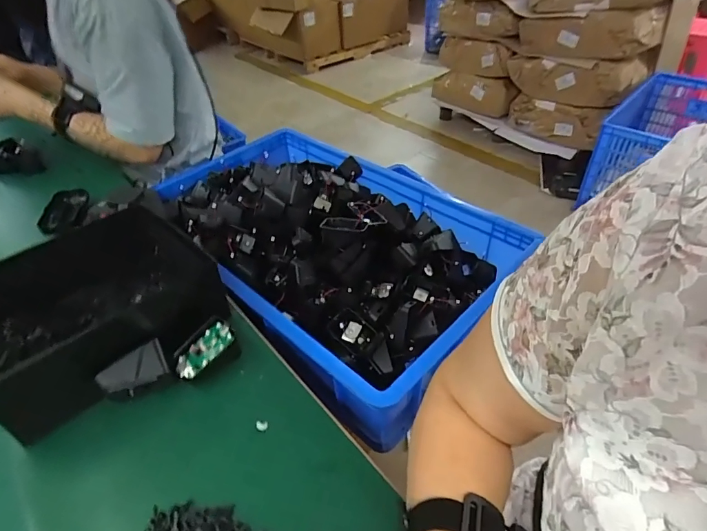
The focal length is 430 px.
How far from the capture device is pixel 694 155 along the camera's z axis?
0.554 feet

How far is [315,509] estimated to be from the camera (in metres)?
0.350

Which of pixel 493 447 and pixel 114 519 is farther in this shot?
pixel 114 519

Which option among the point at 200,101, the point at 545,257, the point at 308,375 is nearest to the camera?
the point at 545,257

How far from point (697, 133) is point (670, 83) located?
1783 mm

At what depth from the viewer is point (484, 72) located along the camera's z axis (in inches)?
77.58

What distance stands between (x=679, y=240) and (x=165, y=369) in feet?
1.397

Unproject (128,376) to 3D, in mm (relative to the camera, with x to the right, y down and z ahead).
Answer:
(-218, 108, 415)

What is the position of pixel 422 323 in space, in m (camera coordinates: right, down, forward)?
(0.096, 0.082, 0.599)

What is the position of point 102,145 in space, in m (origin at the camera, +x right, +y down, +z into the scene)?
(-0.450, -0.214, 0.767)

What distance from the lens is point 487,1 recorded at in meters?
1.767

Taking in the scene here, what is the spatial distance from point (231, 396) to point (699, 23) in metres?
1.993

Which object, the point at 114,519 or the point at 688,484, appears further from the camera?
the point at 114,519

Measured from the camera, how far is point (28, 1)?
999mm

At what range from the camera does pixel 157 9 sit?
72.8 cm

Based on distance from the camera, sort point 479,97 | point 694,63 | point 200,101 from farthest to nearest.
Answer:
point 479,97 → point 694,63 → point 200,101

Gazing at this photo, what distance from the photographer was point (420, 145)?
2.141 metres

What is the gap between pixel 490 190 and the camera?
5.776 feet

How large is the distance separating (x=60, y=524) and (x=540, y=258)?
1.377 ft

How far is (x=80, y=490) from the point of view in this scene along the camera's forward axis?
36.7 cm

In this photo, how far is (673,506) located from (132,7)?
856 millimetres

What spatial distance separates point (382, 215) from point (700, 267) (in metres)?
0.566

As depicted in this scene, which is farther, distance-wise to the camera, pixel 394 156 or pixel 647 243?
pixel 394 156
